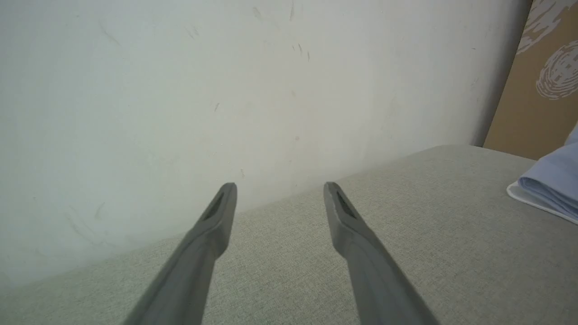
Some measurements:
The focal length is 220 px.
pixel column 325, row 265 observed depth: 200 mm.
pixel column 486, row 77 to pixel column 50, row 94 dist: 1128 mm.
pixel column 486, row 77 behind pixel column 272, row 275 (depth): 557 mm.
camera range to pixel column 50, row 94: 256 mm.
pixel column 478, row 11 depth from viewpoint: 607 mm.
more distant: pixel column 230, row 43 or pixel column 339, row 127: Pixel column 339, row 127.
